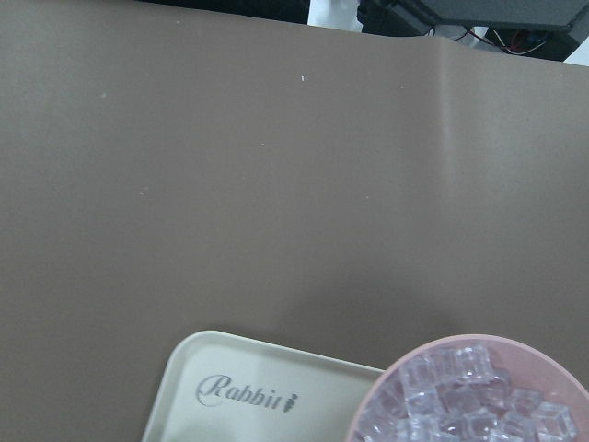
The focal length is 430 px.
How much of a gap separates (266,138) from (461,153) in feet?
0.702

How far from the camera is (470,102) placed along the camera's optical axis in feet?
1.609

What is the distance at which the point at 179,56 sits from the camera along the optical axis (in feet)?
1.576

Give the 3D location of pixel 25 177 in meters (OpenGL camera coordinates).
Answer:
(-0.268, 0.046, -0.425)

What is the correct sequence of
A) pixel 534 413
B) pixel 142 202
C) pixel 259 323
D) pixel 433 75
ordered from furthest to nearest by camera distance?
pixel 433 75 → pixel 142 202 → pixel 259 323 → pixel 534 413

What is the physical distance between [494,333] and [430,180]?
0.167m

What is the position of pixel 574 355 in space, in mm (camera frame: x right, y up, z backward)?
(272, -129, -414)

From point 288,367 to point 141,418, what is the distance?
13.3cm

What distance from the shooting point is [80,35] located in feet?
1.572

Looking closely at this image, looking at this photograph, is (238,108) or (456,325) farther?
(238,108)

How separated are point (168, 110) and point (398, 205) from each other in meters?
0.263

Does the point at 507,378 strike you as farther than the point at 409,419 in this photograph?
Yes

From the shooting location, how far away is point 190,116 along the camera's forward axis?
45.9 centimetres

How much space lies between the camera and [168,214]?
1.392ft

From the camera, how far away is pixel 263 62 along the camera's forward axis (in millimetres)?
486

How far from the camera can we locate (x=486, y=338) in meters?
0.314

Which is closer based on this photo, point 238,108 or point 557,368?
point 557,368

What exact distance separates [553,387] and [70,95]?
52.5cm

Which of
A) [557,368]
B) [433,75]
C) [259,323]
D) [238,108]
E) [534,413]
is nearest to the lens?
[557,368]

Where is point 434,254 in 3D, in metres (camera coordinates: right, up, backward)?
(0.141, -0.031, -0.433)

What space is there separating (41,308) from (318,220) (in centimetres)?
27.1

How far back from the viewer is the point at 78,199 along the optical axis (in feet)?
1.383

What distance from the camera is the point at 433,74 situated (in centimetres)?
49.8
